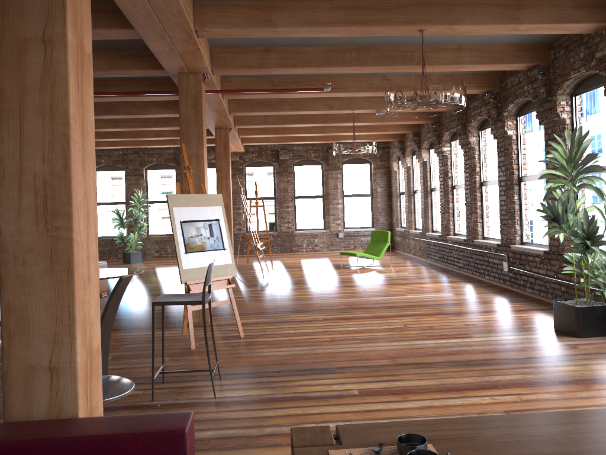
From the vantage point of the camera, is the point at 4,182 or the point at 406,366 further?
the point at 406,366

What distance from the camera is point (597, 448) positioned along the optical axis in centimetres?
171

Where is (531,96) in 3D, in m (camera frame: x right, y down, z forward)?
(3.16, -1.47, 7.27)

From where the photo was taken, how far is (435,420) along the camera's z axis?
198cm

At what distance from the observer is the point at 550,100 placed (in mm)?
6792

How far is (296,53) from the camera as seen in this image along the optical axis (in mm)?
6560

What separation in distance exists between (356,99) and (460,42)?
3114mm

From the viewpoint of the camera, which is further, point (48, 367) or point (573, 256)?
point (573, 256)

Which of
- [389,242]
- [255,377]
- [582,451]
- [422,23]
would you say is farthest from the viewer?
[389,242]

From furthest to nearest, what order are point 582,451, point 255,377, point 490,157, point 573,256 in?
point 490,157 → point 573,256 → point 255,377 → point 582,451

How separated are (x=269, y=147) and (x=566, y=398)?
12788mm

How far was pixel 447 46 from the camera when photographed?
6.69m

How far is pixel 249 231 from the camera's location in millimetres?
13729

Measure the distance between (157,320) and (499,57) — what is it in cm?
554

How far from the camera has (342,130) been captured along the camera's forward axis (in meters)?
12.5

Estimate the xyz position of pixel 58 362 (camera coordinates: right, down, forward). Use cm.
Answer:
(-96, 62, 206)

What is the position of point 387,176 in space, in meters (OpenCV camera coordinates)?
(2.59, -0.82, 15.99)

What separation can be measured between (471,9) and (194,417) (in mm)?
4455

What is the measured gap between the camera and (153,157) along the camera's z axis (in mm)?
15499

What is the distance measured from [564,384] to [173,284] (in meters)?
7.54

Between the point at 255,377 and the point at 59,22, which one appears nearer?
the point at 59,22

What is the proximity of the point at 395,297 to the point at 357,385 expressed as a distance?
153 inches

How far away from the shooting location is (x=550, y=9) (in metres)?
5.26
